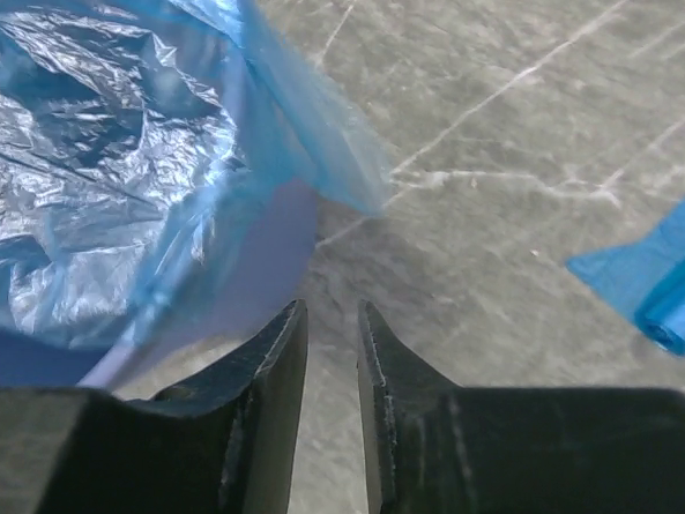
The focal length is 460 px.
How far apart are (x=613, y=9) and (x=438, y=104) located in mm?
171

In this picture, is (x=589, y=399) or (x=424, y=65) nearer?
(x=589, y=399)

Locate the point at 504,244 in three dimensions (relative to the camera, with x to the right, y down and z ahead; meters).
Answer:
(0.135, -0.011, 0.378)

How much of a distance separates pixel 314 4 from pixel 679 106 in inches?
12.96

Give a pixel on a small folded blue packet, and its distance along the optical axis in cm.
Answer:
(662, 285), 35.9 cm

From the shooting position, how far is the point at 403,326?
0.381 m

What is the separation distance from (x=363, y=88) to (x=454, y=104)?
8.2 centimetres

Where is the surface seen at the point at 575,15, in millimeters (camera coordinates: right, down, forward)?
(203, -210, 388)

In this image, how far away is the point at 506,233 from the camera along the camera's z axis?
378 mm

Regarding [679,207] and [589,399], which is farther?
[679,207]

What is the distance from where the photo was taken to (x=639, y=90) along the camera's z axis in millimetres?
376

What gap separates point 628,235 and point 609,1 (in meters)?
0.204

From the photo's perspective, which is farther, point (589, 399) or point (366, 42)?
point (366, 42)

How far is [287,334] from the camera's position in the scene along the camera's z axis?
123 millimetres

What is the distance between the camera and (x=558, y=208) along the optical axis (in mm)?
375

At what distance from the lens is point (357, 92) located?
0.404 m

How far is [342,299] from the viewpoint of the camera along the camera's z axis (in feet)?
1.275

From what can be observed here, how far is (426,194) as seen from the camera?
389 millimetres
